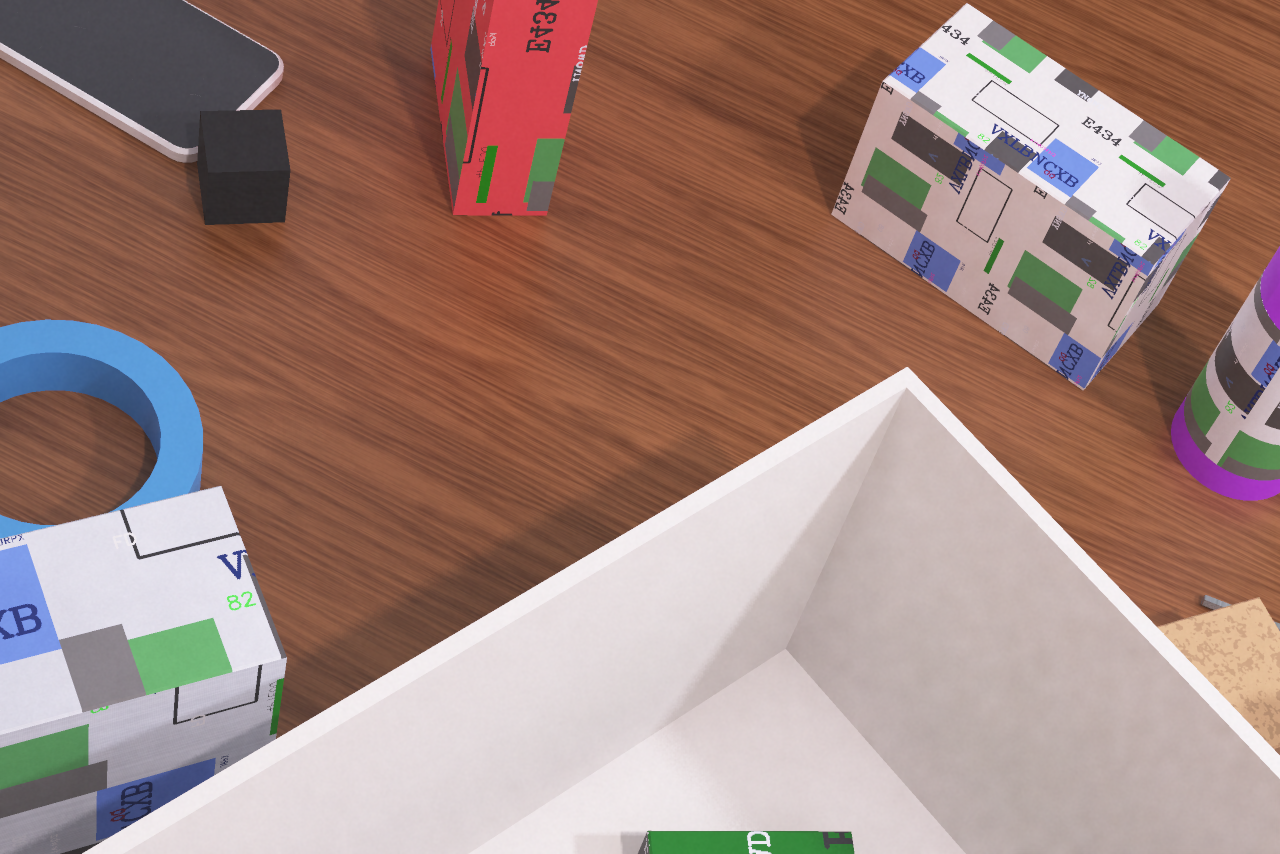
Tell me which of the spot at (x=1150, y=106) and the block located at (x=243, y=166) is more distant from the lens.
the spot at (x=1150, y=106)

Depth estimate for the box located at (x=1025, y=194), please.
970 mm

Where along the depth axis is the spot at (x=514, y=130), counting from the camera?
971 mm

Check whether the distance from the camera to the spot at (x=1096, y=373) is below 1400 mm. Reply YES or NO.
YES

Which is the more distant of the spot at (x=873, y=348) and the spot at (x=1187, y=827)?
the spot at (x=873, y=348)

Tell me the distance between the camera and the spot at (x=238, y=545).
717 mm

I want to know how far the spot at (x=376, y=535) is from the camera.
913 mm

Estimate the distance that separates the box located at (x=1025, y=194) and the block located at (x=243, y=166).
309 mm

